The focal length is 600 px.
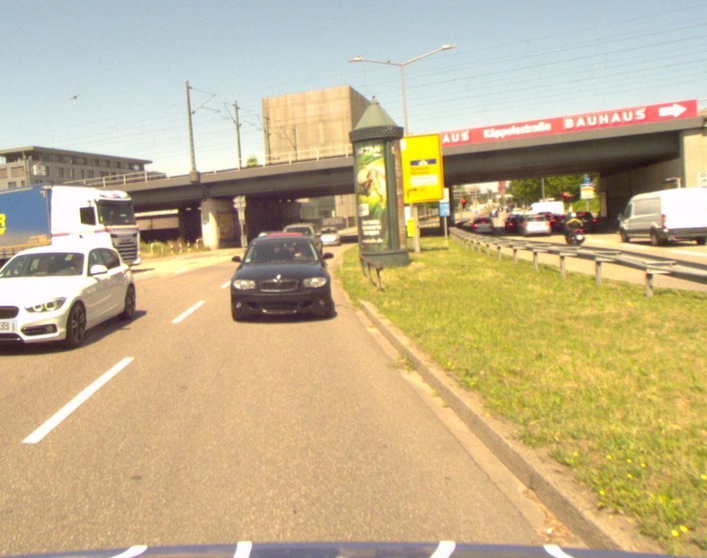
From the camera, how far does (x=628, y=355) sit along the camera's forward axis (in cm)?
741

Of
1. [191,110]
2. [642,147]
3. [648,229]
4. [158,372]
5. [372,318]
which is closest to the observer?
[158,372]

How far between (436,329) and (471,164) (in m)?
39.2

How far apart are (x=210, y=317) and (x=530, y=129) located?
36173 mm

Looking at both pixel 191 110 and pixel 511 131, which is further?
pixel 191 110

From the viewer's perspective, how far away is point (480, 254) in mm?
25431

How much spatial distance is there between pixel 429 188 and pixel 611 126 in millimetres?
19220

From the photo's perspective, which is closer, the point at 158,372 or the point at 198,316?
the point at 158,372

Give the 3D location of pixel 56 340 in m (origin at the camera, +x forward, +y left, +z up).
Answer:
(7.31, 3.92, -0.82)

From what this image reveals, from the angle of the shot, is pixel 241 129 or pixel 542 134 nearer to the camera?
pixel 542 134

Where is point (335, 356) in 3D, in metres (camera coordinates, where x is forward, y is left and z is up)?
(7.89, 0.32, -0.99)

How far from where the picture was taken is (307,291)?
10.0 m

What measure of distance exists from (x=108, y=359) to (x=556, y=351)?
221 inches

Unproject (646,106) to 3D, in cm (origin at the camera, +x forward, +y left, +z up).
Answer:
(4039, -1741, 1073)

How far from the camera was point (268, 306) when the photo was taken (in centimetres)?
957

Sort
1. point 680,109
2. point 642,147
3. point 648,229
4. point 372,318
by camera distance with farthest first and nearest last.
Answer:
point 642,147 > point 680,109 > point 648,229 > point 372,318

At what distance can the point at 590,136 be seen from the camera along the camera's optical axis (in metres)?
41.5

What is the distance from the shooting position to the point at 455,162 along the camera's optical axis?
153 ft

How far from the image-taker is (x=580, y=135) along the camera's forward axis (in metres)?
41.7

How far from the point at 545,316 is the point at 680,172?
121 feet

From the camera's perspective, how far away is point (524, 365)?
261 inches

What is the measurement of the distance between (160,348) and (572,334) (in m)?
5.68

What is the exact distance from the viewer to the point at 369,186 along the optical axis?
18.8m
